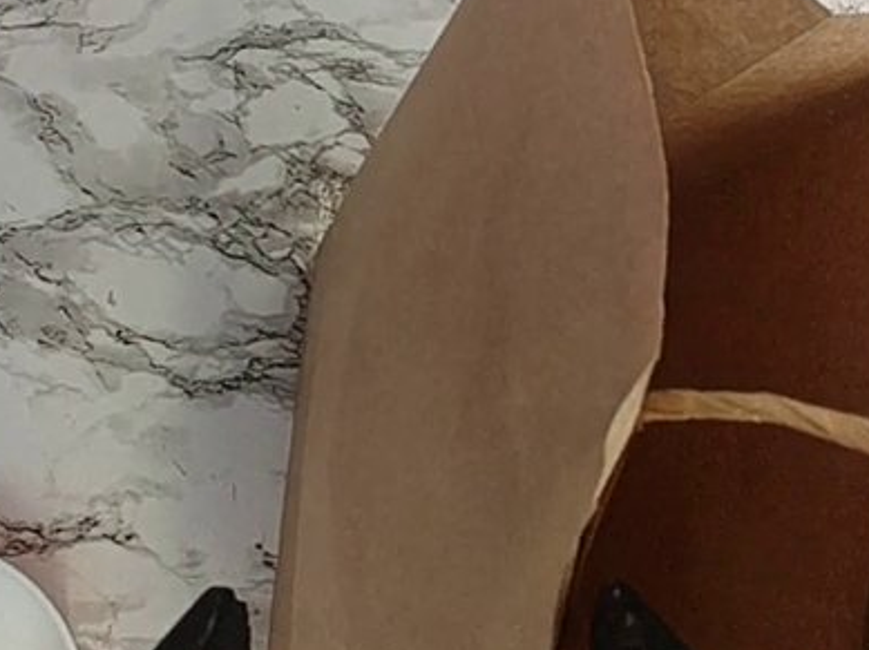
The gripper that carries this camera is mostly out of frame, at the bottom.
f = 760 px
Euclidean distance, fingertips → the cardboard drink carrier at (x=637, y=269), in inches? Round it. 2
